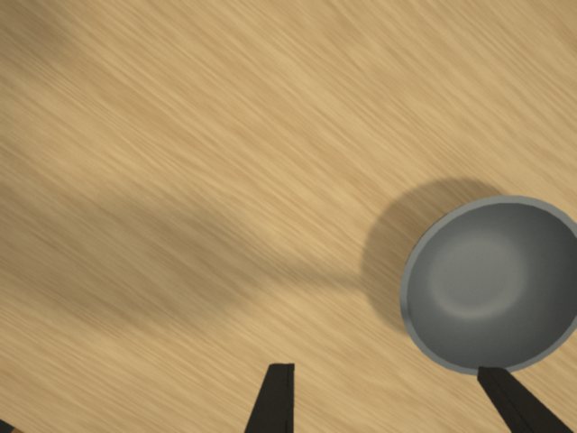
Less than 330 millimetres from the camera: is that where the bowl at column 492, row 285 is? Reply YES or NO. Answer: YES
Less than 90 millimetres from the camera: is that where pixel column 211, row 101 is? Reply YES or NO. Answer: NO
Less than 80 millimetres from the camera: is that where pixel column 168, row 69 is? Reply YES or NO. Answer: NO
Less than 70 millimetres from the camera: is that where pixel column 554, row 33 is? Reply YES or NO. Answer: NO
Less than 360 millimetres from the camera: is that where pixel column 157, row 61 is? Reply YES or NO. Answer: YES
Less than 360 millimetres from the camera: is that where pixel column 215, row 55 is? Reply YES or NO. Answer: YES
